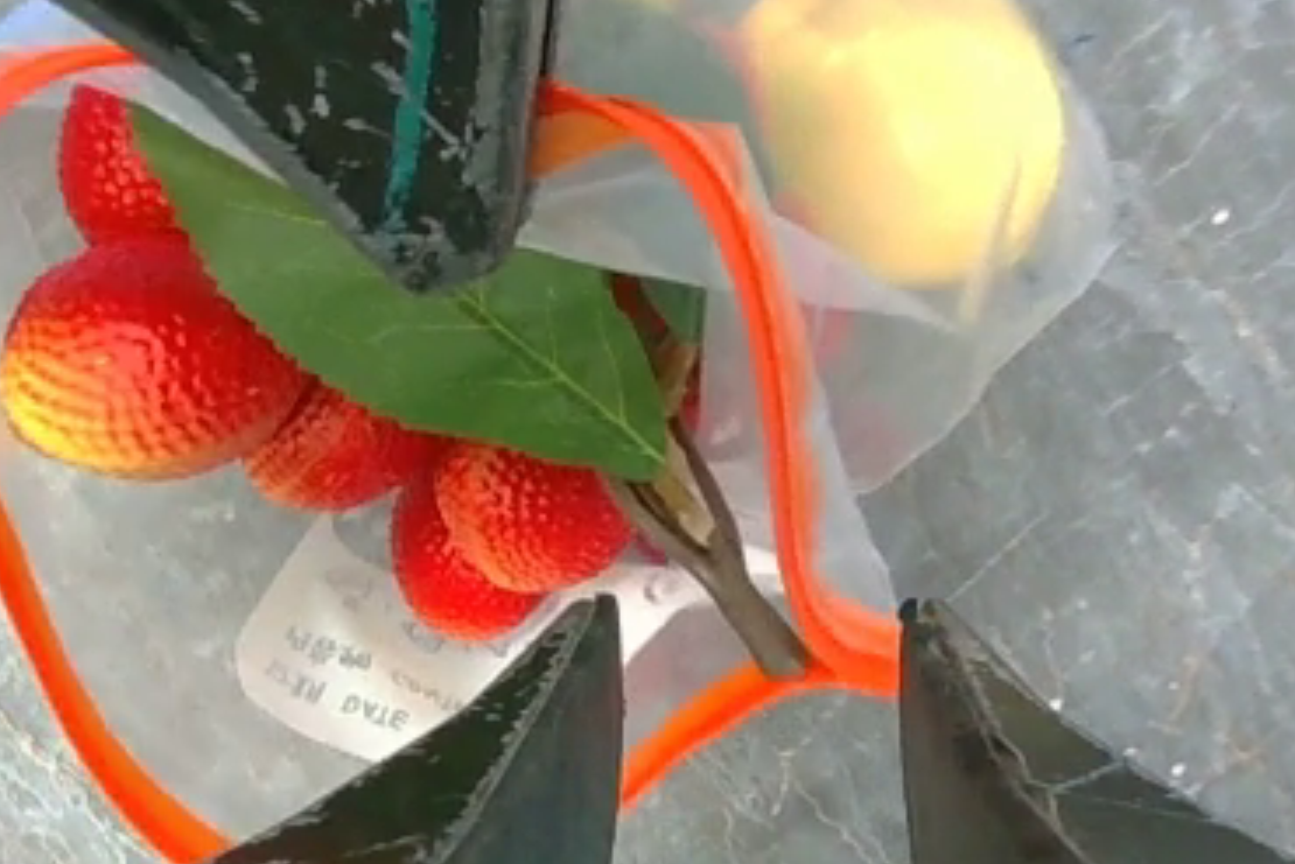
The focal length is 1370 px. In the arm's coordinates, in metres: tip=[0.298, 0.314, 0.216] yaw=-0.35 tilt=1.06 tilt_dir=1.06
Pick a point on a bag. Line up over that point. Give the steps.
Bag: at (750, 215)
Going straight down, the gripper lands at: (552, 644)
Gap right in the image ≈ -0.003 m
Gap up in the image ≈ 0.041 m
Image right, in the arm's axes = (cos(yaw), sin(yaw)) = (cos(-0.35), sin(-0.35)) = (0.939, -0.343)
Image up, in the arm's axes = (-sin(yaw), cos(yaw)) = (0.343, 0.939)
Move = gap right × image right + gap up × image up = -0.003 × (0.939, -0.343) + 0.041 × (0.343, 0.939) = (0.011, 0.040) m
Goal = tip + move = (0.298, 0.314) + (0.011, 0.040) = (0.309, 0.354) m
Distance to move = √(0.011² + 0.040²) = 0.041 m
Lined up before moving (within 0.02 m)? 0.041 ≥ 0.02, so no
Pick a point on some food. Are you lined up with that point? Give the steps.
Food: at (134, 379)
Going straight down, the gripper lands at: (552, 644)
Gap right in the image ≈ -0.074 m
Gap up in the image ≈ 0.034 m
Image right, in the arm's axes = (cos(yaw), sin(yaw)) = (cos(-0.35), sin(-0.35)) = (0.939, -0.343)
Image up, in the arm's axes = (-sin(yaw), cos(yaw)) = (0.343, 0.939)
Move = gap right × image right + gap up × image up = -0.074 × (0.939, -0.343) + 0.034 × (0.343, 0.939) = (-0.058, 0.057) m
Goal = tip + move = (0.298, 0.314) + (-0.058, 0.057) = (0.240, 0.371) m
Distance to move = √((-0.058)² + 0.057²) = 0.081 m
Lined up (within 0.02 m)? 0.081 ≥ 0.02, so no
